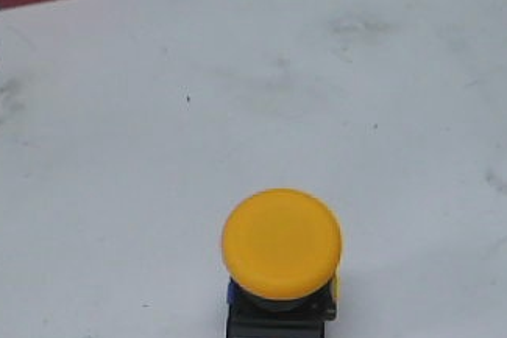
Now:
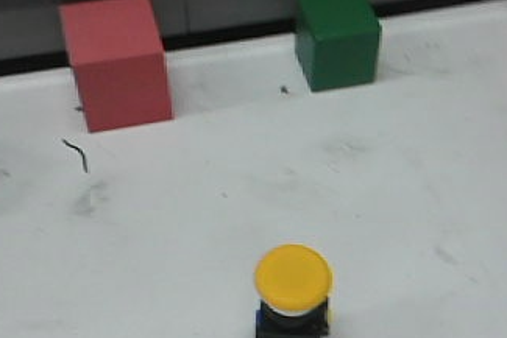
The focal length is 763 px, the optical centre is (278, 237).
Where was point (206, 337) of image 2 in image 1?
[161, 311]
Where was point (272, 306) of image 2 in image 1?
[248, 288]
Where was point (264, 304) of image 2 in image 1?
[236, 284]
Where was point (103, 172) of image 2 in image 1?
[16, 67]
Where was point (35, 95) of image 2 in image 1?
out of view
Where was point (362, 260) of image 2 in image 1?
[383, 193]
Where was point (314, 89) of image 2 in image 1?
out of view
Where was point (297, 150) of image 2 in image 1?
[290, 31]
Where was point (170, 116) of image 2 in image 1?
out of view
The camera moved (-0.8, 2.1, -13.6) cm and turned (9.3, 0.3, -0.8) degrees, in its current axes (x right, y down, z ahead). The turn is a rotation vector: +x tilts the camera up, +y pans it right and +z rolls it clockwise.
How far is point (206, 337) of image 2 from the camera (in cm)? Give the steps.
Same point in image 1: (161, 311)
Lens distortion: small
Without the rotation = (161, 311) rotated by (-9.3, -0.3, 0.8) degrees = (151, 438)
Parallax in y = 438 - 337 = 101 px
Pixels from centre = 438 - 237 = 201 px
Depth = (focal length * move down - pixels from centre * move ahead) / parallax = (763 * 2.1 - 201 * (-13.6)) / 101 = (1602.3 - (-2733.6)) / 101 = 4335.9 / 101 = 42.9 cm
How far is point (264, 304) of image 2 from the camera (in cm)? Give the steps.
Same point in image 1: (236, 284)
Lens distortion: small
Without the rotation = (236, 284) rotated by (-9.3, -0.3, 0.8) degrees = (229, 410)
Parallax in y = 410 - 304 = 106 px
Pixels from centre = 410 - 237 = 173 px
Depth = (focal length * move down - pixels from centre * move ahead) / parallax = (763 * 2.1 - 173 * (-13.6)) / 106 = (1602.3 - (-2352.8)) / 106 = 3955.1 / 106 = 37.3 cm
